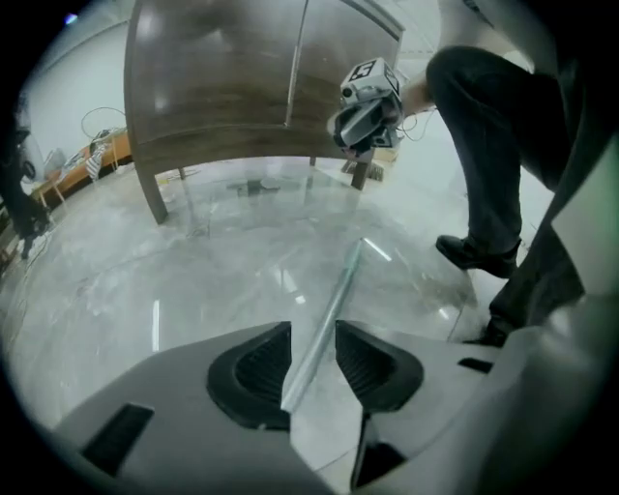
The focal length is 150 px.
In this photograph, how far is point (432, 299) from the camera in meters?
0.246

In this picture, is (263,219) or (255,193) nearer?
(263,219)

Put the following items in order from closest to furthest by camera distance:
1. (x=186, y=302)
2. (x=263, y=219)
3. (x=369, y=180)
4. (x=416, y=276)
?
(x=186, y=302), (x=416, y=276), (x=263, y=219), (x=369, y=180)

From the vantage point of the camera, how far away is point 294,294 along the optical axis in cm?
22.4

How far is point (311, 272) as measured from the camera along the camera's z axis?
26.1cm

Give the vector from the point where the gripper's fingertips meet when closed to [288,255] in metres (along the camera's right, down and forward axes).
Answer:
(-0.055, -0.039, 0.173)

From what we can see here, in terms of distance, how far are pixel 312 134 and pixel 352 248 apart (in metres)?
0.356

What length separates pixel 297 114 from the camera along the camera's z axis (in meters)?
0.313

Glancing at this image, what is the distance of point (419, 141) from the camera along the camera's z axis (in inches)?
56.27

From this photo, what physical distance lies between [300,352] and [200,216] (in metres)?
0.405

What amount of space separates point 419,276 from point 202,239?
494 millimetres

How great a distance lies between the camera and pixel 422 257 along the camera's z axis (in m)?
0.345

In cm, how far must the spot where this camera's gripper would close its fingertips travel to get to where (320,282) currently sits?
13.7

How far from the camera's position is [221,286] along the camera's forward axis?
210 millimetres

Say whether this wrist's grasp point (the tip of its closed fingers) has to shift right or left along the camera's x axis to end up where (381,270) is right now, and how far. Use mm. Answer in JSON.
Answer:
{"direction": "right", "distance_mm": 137}

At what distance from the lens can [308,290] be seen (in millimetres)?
232

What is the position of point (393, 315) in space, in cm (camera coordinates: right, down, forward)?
(13.5, 11.3, 21.4)

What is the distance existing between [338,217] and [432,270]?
0.298 m

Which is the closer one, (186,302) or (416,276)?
(186,302)

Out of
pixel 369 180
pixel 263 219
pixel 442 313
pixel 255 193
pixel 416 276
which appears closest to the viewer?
pixel 442 313

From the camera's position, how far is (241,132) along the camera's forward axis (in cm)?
27.9

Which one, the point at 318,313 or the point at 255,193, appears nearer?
the point at 318,313

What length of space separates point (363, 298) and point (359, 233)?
19.4 cm

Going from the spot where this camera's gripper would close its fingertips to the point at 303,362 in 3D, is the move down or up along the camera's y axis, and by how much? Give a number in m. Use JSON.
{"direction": "down", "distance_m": 0.087}

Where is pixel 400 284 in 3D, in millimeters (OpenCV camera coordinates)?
(179, 73, 265)

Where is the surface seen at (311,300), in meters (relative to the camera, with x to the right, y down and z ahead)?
(-0.001, 0.081, 0.220)

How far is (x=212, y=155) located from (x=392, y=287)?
0.499 metres
